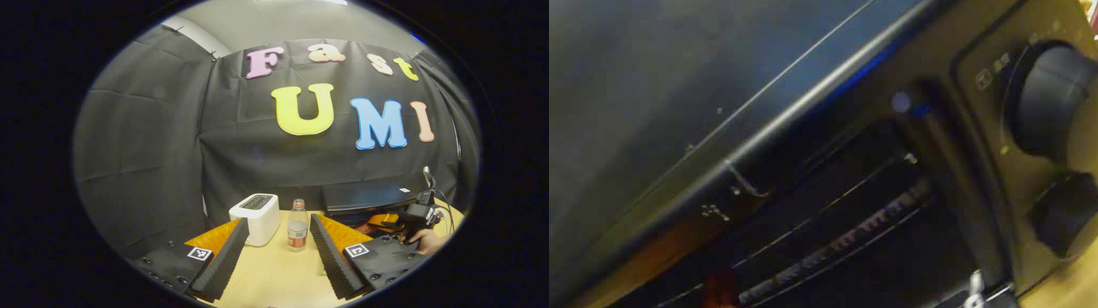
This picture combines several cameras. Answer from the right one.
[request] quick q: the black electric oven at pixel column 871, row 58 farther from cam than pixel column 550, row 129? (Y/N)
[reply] N
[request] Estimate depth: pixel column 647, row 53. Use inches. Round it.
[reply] 14 inches
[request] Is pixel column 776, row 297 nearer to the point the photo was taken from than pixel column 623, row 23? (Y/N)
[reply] Y
